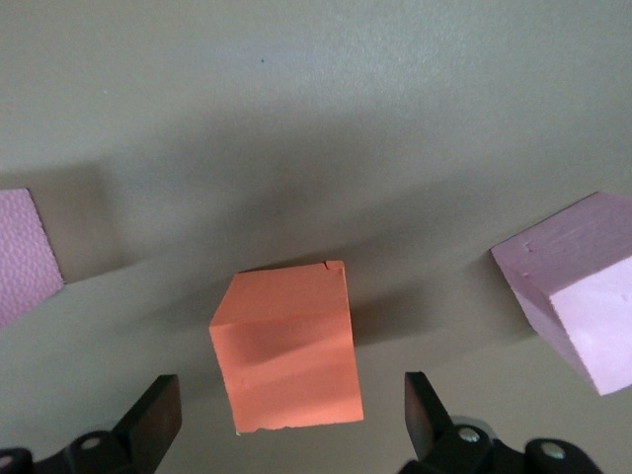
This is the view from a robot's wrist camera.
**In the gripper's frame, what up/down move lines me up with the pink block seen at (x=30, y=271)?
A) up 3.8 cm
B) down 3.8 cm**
A)

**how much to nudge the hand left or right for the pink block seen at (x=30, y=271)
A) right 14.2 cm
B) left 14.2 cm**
B)

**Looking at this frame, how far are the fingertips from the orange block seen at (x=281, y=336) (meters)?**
0.018 m

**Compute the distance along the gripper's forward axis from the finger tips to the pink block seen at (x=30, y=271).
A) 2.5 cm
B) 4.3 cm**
B)

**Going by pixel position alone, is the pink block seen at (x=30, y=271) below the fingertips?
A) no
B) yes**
A)

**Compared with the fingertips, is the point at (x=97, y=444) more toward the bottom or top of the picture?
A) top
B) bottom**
B)

